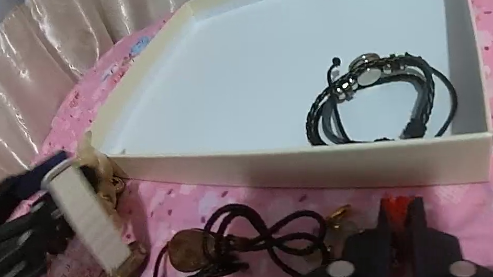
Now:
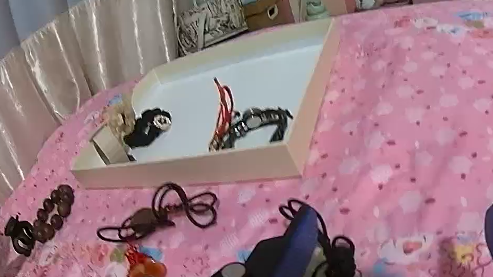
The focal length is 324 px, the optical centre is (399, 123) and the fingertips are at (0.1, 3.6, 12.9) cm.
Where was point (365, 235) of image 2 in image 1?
out of view
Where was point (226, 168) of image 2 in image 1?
[350, 170]
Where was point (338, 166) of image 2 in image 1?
out of view
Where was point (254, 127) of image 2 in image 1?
[368, 84]
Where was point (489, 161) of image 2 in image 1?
out of view
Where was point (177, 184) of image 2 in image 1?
[249, 207]
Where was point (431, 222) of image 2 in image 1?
out of view
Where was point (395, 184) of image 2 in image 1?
out of view
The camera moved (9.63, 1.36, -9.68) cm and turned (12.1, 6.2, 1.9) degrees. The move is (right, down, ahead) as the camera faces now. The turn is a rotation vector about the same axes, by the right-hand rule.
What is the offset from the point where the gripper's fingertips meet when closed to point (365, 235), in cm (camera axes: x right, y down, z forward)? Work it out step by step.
In image 1: out of view, so can't triangulate
Estimated depth ≈ 17.6 cm
Right of the camera ≈ -1.9 cm
Down from the camera ≈ 6.4 cm
Offset = (right, down, depth) − fingertips = (-1.9, 6.4, 17.6) − (0.1, 3.6, 12.9) = (-2.0, 2.8, 4.7) cm
Between the fingers? no
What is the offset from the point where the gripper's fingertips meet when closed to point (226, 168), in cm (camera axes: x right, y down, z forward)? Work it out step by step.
In image 1: (350, 170)
Lens distortion: too large to triangulate
Estimated depth ≈ 21.9 cm
Right of the camera ≈ -13.2 cm
Down from the camera ≈ 3.5 cm
Offset = (right, down, depth) − fingertips = (-13.2, 3.5, 21.9) − (0.1, 3.6, 12.9) = (-13.3, -0.1, 9.0) cm
Between the fingers? no
